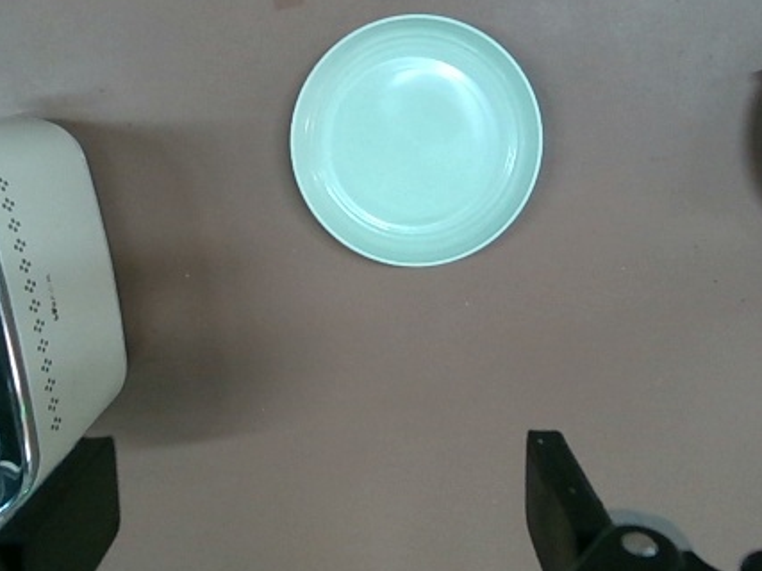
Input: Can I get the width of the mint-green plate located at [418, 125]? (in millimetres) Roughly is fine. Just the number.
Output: 198
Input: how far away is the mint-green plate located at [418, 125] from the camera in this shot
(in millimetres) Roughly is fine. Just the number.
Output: 561
